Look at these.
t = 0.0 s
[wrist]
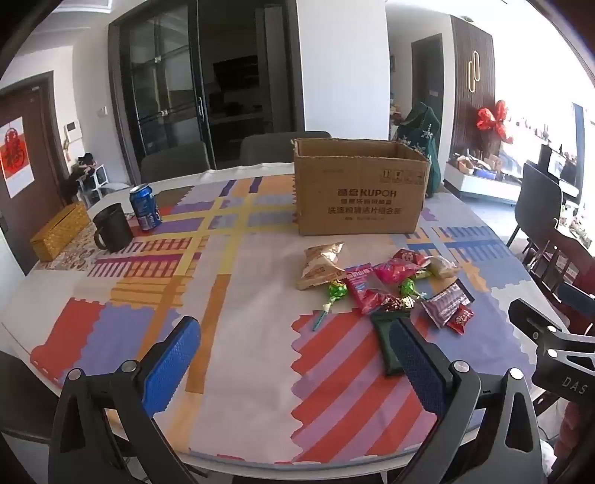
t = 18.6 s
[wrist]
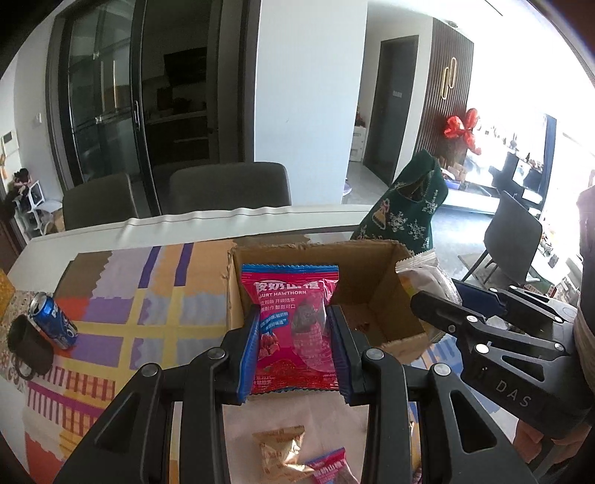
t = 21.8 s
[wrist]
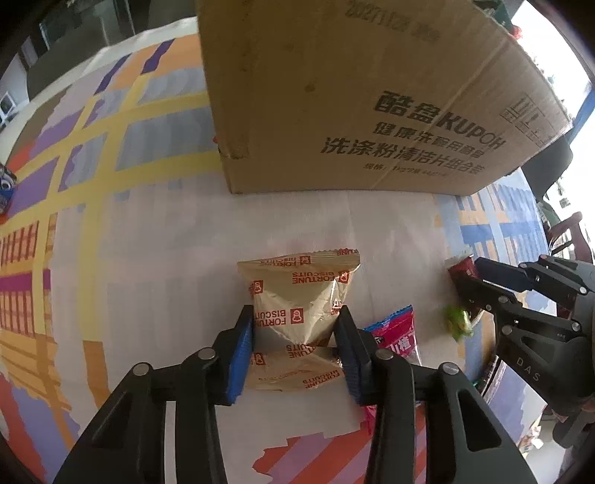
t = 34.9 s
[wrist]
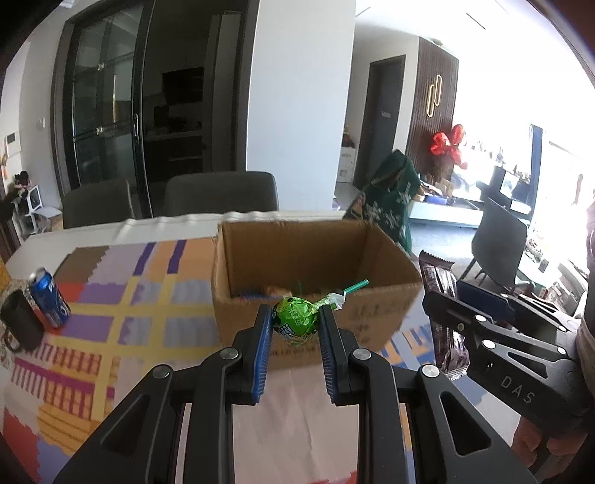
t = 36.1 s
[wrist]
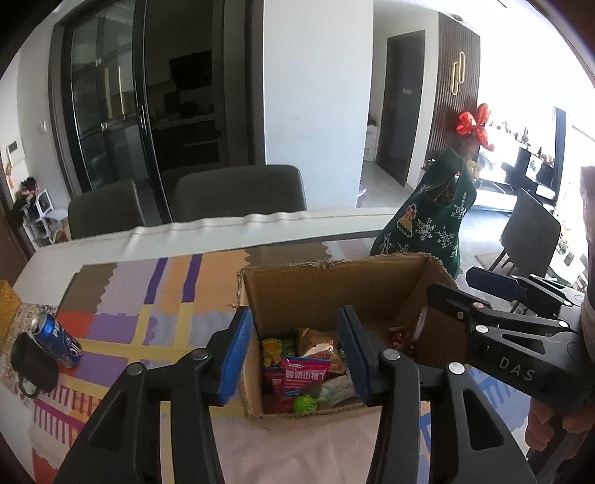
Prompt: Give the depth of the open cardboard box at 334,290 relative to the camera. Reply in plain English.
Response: 261 millimetres from the camera.

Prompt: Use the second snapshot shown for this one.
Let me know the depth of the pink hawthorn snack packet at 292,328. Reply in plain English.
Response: 102 millimetres.

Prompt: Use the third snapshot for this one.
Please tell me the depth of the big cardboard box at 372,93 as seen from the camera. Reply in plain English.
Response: Looks like 69 millimetres.

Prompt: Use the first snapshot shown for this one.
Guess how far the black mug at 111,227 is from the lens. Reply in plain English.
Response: Approximately 394 millimetres.

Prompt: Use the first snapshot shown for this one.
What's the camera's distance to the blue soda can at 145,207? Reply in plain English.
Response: The camera is 439 millimetres from the blue soda can at 145,207.

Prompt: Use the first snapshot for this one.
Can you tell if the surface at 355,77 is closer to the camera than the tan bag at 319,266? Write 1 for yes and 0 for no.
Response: 0

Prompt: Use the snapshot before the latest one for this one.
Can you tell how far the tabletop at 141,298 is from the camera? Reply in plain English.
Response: It's 352 millimetres away.

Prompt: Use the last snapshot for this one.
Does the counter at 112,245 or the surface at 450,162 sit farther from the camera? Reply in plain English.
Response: The counter at 112,245 sits farther back.

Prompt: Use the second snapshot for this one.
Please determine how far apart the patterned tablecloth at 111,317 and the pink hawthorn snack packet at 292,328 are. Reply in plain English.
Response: Roughly 416 millimetres.

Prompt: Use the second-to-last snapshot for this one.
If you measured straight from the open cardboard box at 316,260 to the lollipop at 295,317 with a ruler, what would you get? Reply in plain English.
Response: Approximately 256 millimetres.

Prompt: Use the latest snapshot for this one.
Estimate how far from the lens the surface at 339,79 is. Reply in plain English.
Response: Close to 947 millimetres.

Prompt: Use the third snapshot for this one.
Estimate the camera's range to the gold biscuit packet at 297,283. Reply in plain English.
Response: The gold biscuit packet at 297,283 sits about 106 millimetres away.

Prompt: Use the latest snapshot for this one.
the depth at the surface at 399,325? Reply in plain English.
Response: The depth is 323 millimetres.

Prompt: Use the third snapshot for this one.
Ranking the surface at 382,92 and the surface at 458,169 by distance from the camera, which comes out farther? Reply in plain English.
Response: I'd go with the surface at 458,169.

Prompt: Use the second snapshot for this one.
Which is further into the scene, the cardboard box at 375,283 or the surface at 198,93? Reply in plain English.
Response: The surface at 198,93, it's more distant.

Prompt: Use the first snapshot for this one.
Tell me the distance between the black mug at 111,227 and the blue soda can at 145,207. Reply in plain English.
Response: Best guess: 96 millimetres.

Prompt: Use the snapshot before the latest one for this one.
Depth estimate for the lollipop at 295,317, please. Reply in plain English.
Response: 106 millimetres or so.

